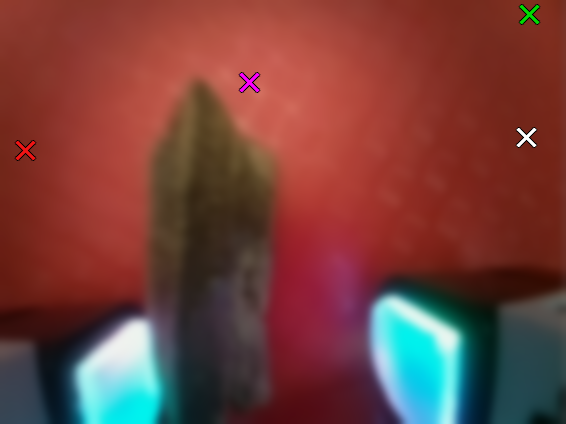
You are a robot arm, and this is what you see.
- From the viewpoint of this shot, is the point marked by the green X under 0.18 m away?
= Yes.
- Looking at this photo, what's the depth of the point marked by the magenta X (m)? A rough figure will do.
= 0.07
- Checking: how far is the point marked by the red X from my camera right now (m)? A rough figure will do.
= 0.07
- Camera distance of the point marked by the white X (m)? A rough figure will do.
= 0.08
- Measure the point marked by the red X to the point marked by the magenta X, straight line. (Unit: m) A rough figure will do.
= 0.06
